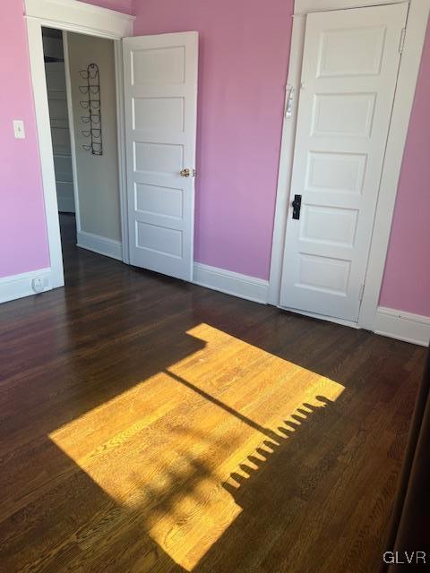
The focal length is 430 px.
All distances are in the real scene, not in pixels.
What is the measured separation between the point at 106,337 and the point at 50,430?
3.34 ft

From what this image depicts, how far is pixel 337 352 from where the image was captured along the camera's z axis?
2953mm

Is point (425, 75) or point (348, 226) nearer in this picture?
point (425, 75)

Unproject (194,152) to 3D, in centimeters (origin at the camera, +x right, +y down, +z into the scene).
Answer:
(-18, -118, 377)

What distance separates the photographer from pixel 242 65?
337 centimetres

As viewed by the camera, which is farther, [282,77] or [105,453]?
[282,77]

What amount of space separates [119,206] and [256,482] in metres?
3.48

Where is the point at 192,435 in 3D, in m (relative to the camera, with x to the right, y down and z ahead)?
(-0.11, 0.74, 2.10)

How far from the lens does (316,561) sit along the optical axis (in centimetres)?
150

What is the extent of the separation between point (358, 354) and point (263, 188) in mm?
1530

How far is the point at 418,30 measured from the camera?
2623 mm

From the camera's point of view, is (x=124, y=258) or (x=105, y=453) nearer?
(x=105, y=453)

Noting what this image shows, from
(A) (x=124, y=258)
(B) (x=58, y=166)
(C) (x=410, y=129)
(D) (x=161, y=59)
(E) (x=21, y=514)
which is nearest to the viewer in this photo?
(E) (x=21, y=514)

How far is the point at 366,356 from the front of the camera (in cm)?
291

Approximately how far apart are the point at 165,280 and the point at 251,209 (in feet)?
3.78

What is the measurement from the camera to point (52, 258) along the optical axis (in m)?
3.80

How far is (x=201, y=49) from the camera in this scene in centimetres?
357

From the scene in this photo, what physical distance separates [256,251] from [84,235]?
2.43m

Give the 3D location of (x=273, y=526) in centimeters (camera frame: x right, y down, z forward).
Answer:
(22, 92, 163)

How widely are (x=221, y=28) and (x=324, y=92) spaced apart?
3.52 feet

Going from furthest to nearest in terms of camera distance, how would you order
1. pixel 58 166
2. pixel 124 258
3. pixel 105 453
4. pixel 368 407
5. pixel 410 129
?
pixel 58 166 > pixel 124 258 > pixel 410 129 > pixel 368 407 > pixel 105 453

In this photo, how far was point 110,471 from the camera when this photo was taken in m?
1.86

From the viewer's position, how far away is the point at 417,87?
2711 mm
